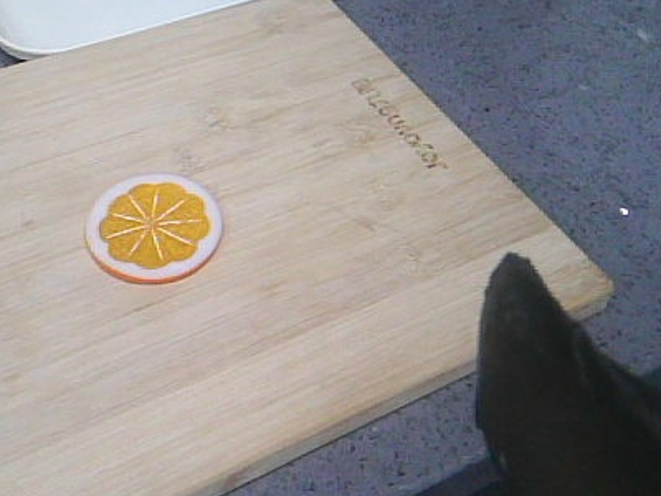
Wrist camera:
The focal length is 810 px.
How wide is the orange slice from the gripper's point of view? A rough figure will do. About 6 cm
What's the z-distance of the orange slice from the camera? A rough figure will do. About 34 cm
